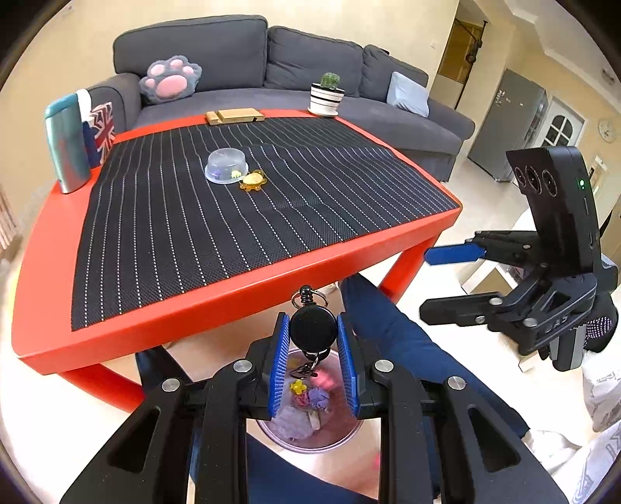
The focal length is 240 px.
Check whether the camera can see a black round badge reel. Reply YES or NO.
YES
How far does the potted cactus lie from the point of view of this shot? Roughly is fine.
~52 centimetres
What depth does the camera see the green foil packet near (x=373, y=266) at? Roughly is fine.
not in view
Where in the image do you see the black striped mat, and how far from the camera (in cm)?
(x=232, y=216), 24 centimetres
